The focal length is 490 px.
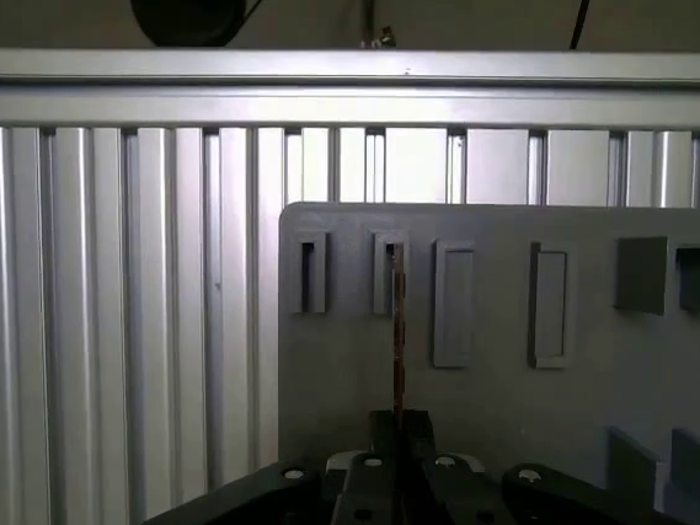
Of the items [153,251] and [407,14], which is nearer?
[153,251]

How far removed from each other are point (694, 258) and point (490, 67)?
0.425 ft

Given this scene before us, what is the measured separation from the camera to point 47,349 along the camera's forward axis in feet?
0.788

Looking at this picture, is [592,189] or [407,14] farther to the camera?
[407,14]

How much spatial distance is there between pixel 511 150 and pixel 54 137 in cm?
22.4

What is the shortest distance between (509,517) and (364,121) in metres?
0.188

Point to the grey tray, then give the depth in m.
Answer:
[505, 397], 0.229 m

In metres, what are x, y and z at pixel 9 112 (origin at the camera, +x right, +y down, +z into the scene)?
(-0.164, -0.072, 0.237)

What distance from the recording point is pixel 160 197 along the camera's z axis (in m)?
0.238

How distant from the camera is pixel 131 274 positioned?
24.0 centimetres

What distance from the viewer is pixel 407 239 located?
0.218m

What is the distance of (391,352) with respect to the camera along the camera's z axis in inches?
8.99

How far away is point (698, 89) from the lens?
23.5 cm

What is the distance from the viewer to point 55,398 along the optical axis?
241 mm

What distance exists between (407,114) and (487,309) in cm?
10.0

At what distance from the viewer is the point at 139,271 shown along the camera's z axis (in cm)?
24.0

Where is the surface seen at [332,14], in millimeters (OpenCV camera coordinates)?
(-36, -524, 1039)
